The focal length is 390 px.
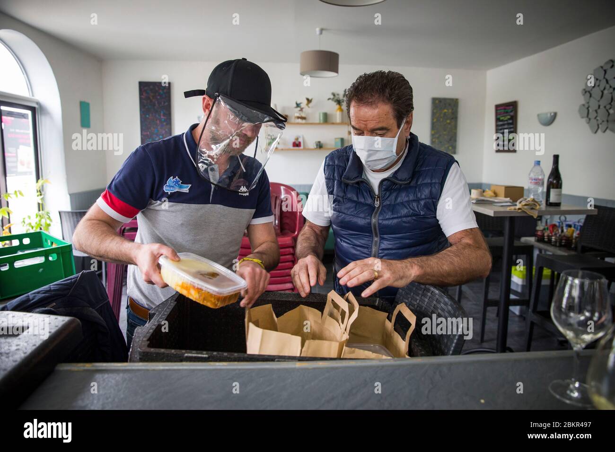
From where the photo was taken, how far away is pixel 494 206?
2756 millimetres

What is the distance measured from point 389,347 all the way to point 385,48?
5.36m

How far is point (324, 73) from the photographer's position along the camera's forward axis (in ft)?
15.6

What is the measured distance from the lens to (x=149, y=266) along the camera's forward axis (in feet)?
3.18

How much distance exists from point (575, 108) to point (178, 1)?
4736 mm

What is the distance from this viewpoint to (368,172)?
64.1 inches

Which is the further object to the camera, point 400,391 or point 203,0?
point 203,0

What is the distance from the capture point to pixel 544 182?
216 inches

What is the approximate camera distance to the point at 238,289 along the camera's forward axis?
872 millimetres

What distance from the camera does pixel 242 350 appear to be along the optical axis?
1.10 metres

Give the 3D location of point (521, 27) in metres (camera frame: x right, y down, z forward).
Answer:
(2.44, -2.27, 4.44)

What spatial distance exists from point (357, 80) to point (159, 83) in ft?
18.6

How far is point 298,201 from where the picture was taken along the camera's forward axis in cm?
359

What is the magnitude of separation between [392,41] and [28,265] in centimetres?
481

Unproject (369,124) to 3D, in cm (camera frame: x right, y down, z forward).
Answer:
(24, -39, 148)

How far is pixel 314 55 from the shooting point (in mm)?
4371

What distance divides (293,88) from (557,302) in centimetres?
621

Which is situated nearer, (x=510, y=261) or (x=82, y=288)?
(x=82, y=288)

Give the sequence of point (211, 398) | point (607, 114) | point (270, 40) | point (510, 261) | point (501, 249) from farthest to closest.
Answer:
point (270, 40)
point (607, 114)
point (501, 249)
point (510, 261)
point (211, 398)

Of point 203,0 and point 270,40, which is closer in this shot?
point 203,0

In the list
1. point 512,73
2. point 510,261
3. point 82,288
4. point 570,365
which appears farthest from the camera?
point 512,73

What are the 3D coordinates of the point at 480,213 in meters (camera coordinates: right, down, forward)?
(1.59, -0.11, 3.57)

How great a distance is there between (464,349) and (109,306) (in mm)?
2588
